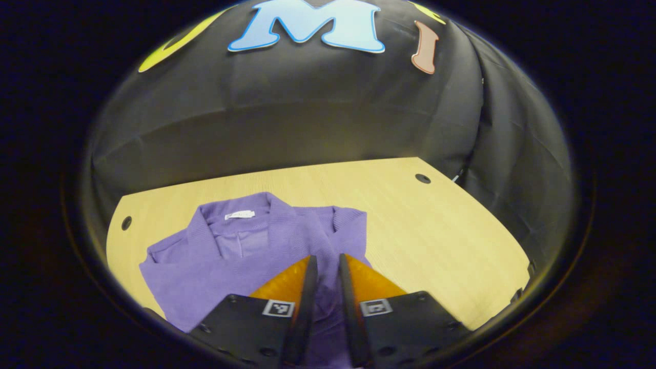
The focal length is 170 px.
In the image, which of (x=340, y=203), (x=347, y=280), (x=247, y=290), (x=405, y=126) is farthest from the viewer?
(x=405, y=126)

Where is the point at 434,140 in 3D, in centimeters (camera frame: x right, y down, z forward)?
(40.4, -20.6, 50.2)

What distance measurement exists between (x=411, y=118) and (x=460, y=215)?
1.138ft

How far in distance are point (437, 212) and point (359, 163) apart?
0.274 meters

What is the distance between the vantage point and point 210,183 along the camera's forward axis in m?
0.358

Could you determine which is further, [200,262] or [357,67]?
[357,67]

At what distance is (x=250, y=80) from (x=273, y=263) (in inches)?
15.44

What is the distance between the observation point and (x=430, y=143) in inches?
19.96

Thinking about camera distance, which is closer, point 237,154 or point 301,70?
point 301,70

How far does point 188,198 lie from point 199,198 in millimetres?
40

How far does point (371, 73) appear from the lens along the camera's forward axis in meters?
0.296

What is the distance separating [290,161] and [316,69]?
0.931 feet

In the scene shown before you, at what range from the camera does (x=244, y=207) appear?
0.270 metres

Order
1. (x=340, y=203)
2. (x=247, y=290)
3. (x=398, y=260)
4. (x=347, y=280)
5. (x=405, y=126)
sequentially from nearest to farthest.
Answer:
(x=347, y=280) → (x=247, y=290) → (x=398, y=260) → (x=340, y=203) → (x=405, y=126)

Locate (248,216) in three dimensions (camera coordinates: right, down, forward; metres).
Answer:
(-0.138, 0.054, 0.256)

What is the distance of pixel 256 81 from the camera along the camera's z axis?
258 mm

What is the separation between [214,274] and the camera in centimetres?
14.8

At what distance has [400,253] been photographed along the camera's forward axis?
230 millimetres

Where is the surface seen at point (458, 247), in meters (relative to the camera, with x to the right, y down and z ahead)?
(0.254, 0.131, 0.222)

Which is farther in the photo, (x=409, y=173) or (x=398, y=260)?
(x=409, y=173)

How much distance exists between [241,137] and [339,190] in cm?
28.6

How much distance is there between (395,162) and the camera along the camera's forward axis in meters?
0.500

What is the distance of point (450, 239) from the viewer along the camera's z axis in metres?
0.244
